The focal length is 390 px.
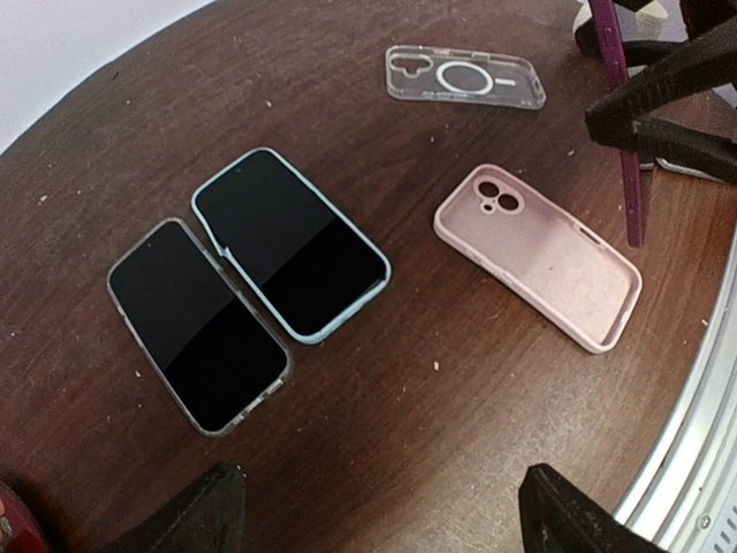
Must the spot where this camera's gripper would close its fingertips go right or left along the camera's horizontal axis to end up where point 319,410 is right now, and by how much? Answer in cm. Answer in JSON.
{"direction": "left", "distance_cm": 3.6}

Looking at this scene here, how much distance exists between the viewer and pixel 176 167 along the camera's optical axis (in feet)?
0.948

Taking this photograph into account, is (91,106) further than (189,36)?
No

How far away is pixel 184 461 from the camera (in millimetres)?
201

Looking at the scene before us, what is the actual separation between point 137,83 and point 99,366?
32.6cm

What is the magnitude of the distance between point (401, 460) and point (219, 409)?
4.29 inches

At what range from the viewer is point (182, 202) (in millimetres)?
274

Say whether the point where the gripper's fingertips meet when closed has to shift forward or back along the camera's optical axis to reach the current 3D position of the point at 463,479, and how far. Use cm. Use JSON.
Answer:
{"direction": "forward", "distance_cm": 10.7}

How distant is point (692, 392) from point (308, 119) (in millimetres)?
378

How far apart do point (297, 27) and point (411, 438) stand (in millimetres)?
437

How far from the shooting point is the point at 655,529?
17.8 cm

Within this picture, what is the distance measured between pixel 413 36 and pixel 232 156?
243 mm

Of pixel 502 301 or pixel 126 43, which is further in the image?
pixel 126 43

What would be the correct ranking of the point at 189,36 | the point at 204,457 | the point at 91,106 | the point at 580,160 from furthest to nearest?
the point at 189,36, the point at 91,106, the point at 580,160, the point at 204,457

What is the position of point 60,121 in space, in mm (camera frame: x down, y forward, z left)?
(-201, 330, 386)

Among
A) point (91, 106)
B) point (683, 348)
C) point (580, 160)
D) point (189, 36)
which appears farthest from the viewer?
point (189, 36)

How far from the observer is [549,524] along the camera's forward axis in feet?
0.241

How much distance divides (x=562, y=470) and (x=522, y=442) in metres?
0.033

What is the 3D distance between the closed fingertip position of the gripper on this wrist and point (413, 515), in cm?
12.6

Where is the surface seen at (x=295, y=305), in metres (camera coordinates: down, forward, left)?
(0.011, 0.231, 0.051)

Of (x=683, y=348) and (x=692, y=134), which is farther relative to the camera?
(x=683, y=348)

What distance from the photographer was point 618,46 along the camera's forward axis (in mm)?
88

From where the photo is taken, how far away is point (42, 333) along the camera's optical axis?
0.229 m

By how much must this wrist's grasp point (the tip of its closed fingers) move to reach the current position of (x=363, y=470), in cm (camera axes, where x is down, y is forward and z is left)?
(5.0, 11.0, 1.0)

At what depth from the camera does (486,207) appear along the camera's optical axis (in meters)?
0.269

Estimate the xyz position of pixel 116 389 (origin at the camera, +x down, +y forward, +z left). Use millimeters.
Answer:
(69, 216, 178)

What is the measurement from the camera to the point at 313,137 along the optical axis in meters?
0.298
